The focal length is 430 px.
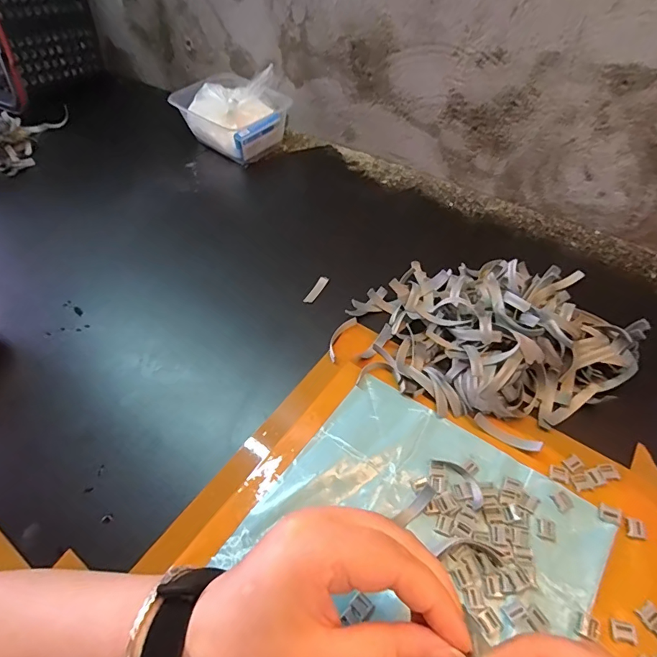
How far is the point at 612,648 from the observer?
0.255 m

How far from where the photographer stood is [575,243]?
0.474 metres

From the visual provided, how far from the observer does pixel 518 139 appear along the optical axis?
475 millimetres

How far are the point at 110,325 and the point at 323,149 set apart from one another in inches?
15.00

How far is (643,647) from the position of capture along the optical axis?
0.254 metres

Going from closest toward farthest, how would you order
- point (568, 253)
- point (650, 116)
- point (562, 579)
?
point (562, 579)
point (650, 116)
point (568, 253)

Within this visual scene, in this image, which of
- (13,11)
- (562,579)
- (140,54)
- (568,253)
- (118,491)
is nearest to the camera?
(562,579)

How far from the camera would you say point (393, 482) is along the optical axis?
324mm

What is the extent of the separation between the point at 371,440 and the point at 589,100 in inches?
14.84

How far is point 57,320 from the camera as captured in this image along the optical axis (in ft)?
1.474

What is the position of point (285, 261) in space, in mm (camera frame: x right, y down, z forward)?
(-48, -75, 484)

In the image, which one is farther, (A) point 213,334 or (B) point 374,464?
(A) point 213,334

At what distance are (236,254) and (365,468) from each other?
289 mm

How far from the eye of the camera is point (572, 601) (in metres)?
0.271

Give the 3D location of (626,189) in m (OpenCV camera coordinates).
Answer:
(0.301, -0.141, 0.440)

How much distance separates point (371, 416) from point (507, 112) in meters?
0.356

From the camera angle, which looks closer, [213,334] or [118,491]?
[118,491]

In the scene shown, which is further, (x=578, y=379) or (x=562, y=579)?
(x=578, y=379)

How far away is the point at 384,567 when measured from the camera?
17.9 centimetres

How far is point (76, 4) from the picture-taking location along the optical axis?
77.8 centimetres

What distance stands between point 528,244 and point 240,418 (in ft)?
1.171

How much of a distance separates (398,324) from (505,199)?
24.3cm

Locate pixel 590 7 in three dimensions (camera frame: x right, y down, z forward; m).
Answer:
(0.221, -0.270, 0.366)
